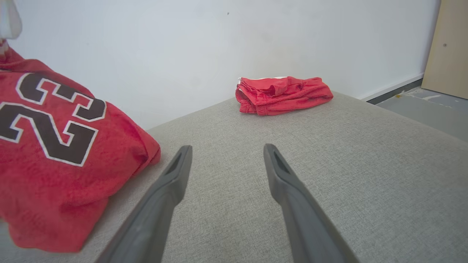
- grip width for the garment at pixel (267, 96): 6.1 centimeters
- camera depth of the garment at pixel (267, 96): 32.1 centimeters
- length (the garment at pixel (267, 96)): 18.9 centimeters
